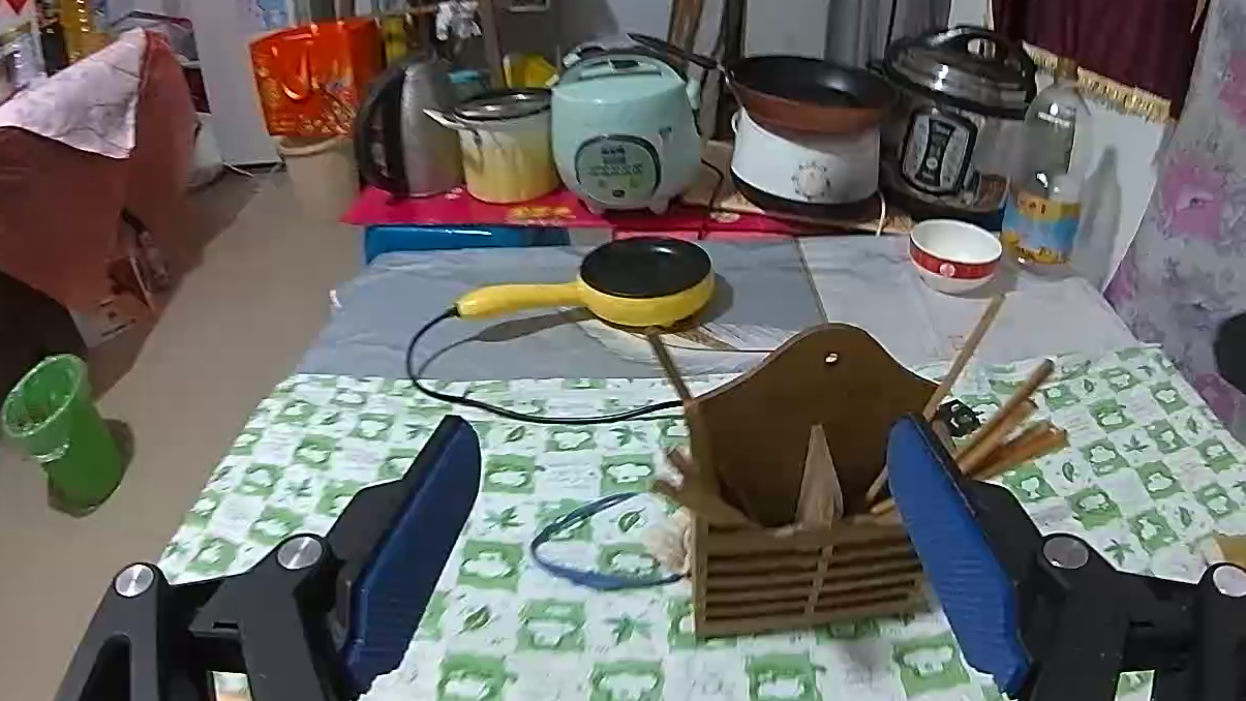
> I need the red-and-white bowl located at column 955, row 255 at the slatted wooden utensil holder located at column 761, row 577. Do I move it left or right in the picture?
left
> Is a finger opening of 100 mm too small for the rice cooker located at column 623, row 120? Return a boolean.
true
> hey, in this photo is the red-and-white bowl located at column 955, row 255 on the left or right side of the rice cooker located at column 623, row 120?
right
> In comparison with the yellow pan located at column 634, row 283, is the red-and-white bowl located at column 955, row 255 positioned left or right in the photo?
right
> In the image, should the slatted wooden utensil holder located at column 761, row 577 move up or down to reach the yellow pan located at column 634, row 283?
up
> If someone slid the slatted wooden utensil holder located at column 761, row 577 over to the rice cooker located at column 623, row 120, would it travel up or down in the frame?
up
